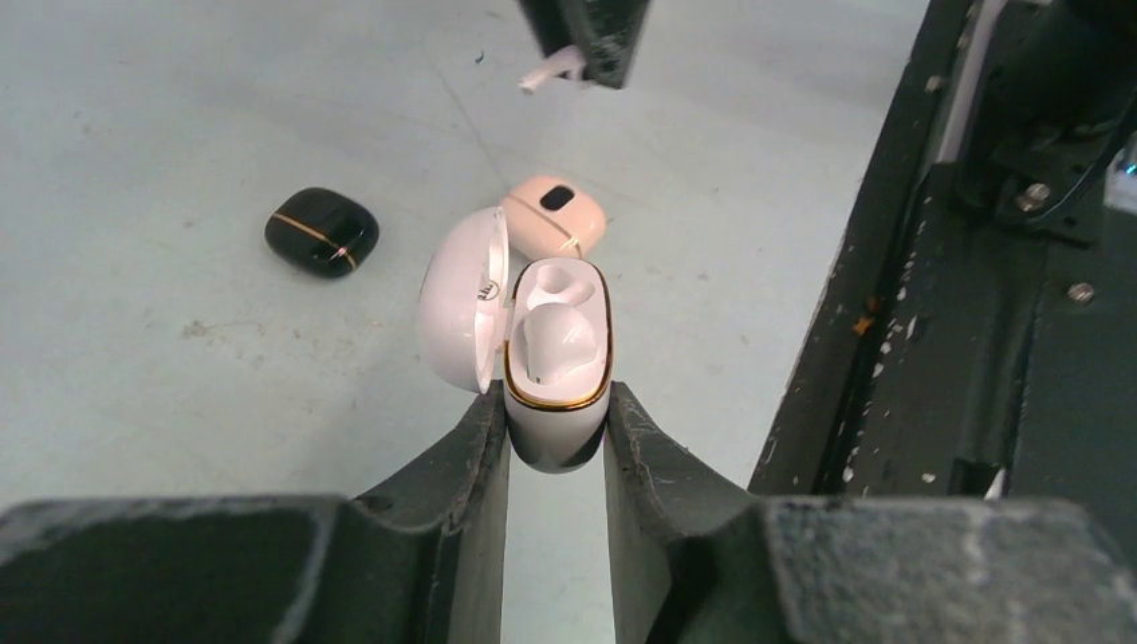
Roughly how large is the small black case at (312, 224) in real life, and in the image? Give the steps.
True size ≈ 5.1 cm
Edge pixels: (284, 203), (362, 262)
Apparent size = √((362 − 284)² + (262 − 203)²) = 98 px
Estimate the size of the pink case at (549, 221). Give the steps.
True size ≈ 4.3 cm
Edge pixels: (519, 251), (579, 192)
Apparent size = √((579 − 519)² + (251 − 192)²) = 84 px
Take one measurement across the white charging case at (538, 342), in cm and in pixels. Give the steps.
True size ≈ 4.8 cm
Edge pixels: (440, 246), (606, 409)
Apparent size = √((606 − 440)² + (409 − 246)²) = 233 px
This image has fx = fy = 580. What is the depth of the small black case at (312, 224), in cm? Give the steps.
Distance = focal length × true size / apparent size = 580 × 5.1 / 98 = 30.2 cm
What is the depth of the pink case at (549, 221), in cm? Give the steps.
Distance = focal length × true size / apparent size = 580 × 4.3 / 84 = 29.7 cm
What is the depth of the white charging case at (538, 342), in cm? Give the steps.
Distance = focal length × true size / apparent size = 580 × 4.8 / 233 = 11.9 cm
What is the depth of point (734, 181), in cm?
32.4
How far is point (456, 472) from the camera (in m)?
0.09
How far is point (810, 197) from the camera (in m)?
0.32
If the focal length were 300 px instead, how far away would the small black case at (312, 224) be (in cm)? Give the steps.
Distance = focal length × true size / apparent size = 300 × 5.1 / 98 = 15.6 cm
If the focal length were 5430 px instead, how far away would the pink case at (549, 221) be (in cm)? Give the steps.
Distance = focal length × true size / apparent size = 5430 × 4.3 / 84 = 278.0 cm
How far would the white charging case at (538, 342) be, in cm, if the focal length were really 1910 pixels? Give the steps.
Distance = focal length × true size / apparent size = 1910 × 4.8 / 233 = 39.3 cm
